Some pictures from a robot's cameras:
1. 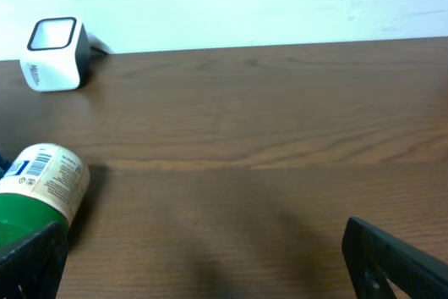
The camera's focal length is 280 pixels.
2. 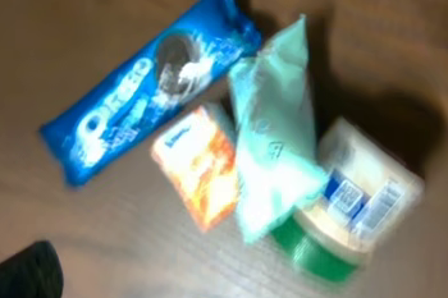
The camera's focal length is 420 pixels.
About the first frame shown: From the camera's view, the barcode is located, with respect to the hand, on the left.
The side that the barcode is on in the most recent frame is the right.
